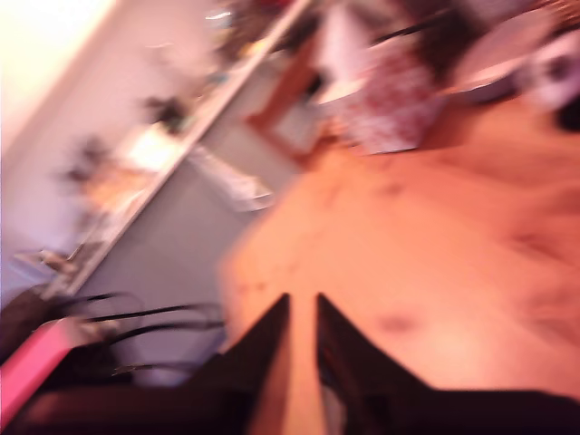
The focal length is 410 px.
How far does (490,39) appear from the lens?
55.0cm

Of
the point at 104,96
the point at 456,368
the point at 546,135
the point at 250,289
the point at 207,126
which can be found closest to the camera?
the point at 456,368

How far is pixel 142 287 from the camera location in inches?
79.84

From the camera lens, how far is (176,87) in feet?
7.12

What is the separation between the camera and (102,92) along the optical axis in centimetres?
209.6

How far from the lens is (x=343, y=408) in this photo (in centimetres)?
8.7

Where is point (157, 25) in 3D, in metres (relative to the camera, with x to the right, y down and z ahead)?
(-0.693, -0.969, 2.059)

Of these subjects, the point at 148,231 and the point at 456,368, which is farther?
the point at 148,231

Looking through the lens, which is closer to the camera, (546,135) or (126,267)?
(546,135)

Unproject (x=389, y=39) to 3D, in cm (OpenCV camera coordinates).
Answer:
(12.8, -24.8, 56.6)

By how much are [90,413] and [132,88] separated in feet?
7.65

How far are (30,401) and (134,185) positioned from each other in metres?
2.14

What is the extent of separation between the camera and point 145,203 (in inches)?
75.65

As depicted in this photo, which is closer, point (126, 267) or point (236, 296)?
point (236, 296)

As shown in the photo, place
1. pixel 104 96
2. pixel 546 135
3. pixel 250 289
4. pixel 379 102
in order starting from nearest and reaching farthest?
pixel 546 135 < pixel 379 102 < pixel 250 289 < pixel 104 96

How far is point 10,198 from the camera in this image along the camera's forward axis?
7.001 ft

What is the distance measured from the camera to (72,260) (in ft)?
7.21

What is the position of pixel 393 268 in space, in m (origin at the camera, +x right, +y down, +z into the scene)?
(0.110, 0.055, 0.461)

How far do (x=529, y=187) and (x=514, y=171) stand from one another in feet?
0.11

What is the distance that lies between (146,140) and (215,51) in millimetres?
591

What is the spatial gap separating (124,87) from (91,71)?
163 mm

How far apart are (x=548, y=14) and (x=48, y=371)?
1.927 feet

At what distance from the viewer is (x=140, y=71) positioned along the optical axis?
2.11m
